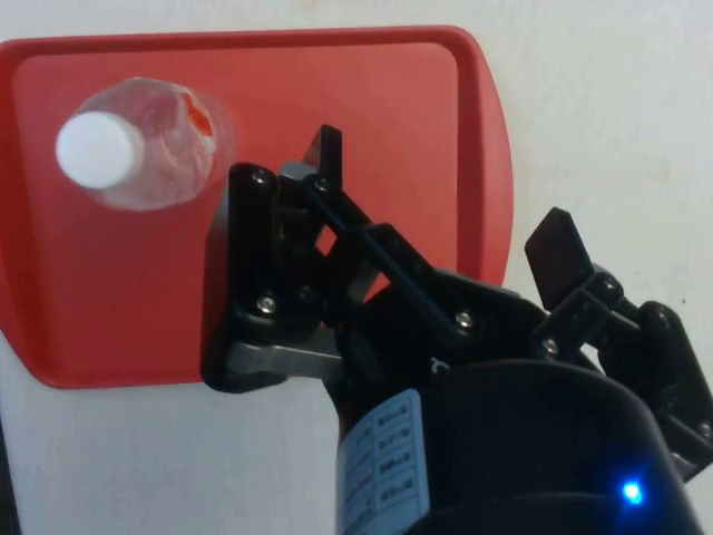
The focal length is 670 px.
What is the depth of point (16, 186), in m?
0.50
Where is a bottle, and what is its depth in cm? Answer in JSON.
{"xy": [147, 144], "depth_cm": 30.8}
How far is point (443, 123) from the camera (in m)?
0.52
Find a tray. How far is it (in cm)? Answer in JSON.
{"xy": [103, 283], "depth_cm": 52.9}
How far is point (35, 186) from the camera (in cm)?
51.0
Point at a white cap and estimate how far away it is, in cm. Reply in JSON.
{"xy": [100, 149], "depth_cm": 28.5}
